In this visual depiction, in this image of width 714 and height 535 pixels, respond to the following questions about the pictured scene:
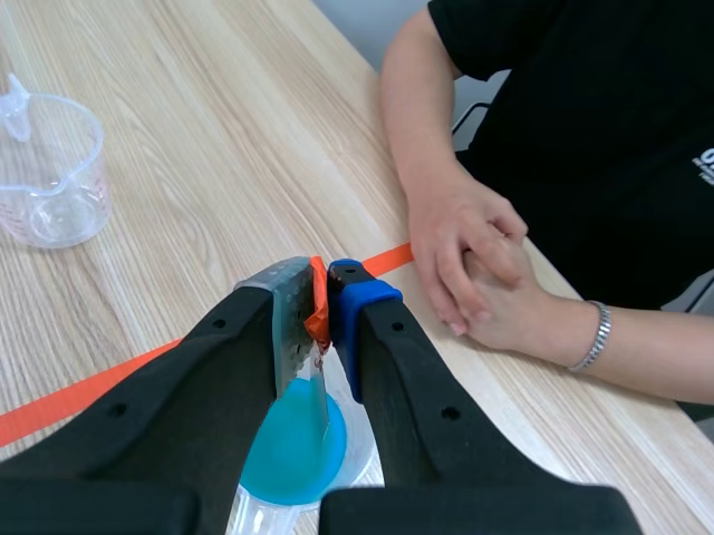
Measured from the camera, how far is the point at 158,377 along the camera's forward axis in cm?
7.0

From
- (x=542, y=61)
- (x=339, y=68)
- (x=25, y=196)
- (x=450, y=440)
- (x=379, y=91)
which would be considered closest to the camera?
(x=450, y=440)

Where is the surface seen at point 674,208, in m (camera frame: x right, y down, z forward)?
(0.309, -0.056, 0.430)

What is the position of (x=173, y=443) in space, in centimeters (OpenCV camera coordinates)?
(-2.9, 2.7, 6.7)

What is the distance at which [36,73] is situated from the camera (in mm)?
438

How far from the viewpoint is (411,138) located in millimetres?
459

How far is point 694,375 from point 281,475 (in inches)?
13.97

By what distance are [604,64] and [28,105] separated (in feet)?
1.64

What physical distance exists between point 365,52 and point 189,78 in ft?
1.47

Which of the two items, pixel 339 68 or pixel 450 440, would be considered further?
pixel 339 68

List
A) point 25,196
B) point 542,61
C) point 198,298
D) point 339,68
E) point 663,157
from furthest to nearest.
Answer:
point 339,68 > point 542,61 > point 663,157 > point 198,298 > point 25,196

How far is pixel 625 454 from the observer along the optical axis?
1.212 feet

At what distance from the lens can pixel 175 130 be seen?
0.44m

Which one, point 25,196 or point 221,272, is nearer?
point 25,196

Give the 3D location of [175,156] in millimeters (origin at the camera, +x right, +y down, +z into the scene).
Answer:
(-184, -106, 424)

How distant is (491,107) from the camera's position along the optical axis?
57.5 centimetres

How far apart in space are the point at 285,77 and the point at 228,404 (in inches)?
20.53

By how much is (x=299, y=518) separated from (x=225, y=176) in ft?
1.00

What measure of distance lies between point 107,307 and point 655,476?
1.534 feet

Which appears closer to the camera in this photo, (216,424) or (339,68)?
(216,424)

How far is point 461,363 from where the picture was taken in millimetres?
379

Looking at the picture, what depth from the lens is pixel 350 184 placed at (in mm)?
462

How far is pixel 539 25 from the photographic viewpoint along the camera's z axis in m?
0.47
